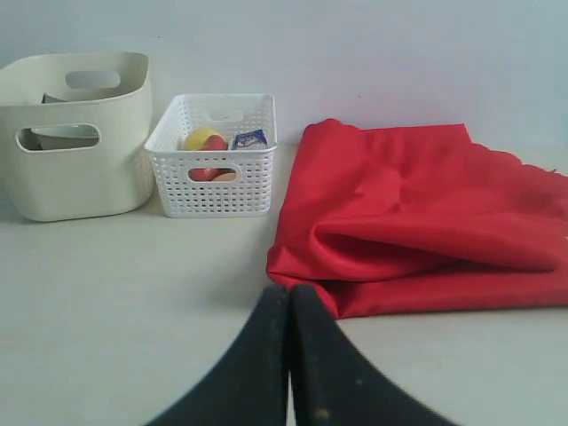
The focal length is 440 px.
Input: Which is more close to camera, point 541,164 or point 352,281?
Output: Point 352,281 is nearer the lens.
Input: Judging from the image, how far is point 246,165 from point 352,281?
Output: Roughly 0.174 m.
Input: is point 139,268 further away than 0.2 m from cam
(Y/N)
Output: Y.
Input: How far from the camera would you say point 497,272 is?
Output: That's 0.395 m.
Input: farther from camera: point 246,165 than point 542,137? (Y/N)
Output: N.
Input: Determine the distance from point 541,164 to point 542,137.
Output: Estimated: 0.072 m.
